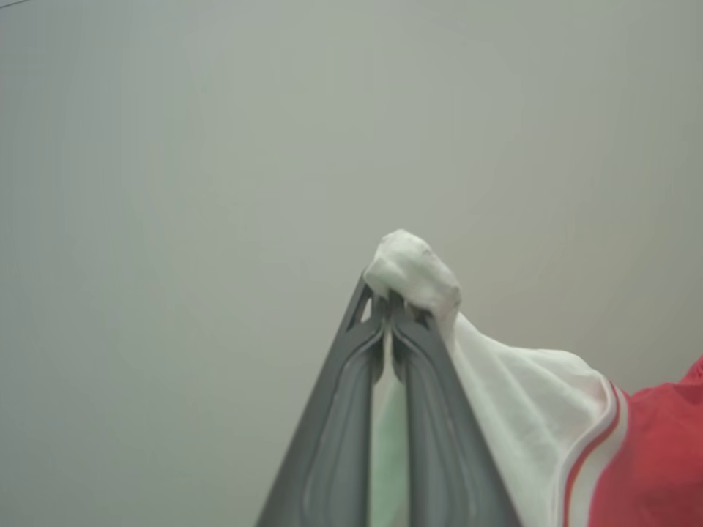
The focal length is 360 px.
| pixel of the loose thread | not in this picture |
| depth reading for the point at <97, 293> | 18.6 inches |
